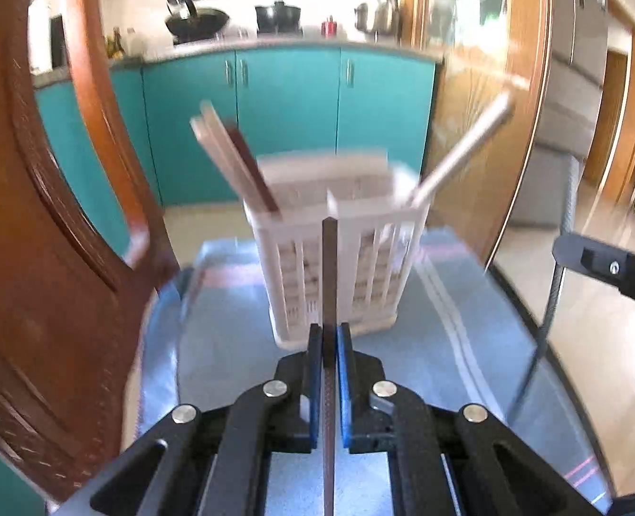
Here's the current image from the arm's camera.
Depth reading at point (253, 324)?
30.8 cm.
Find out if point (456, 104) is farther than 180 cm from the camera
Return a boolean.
False
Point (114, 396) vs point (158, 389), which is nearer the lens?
Point (114, 396).
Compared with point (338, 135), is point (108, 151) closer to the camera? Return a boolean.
True
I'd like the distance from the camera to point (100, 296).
18.1 cm.
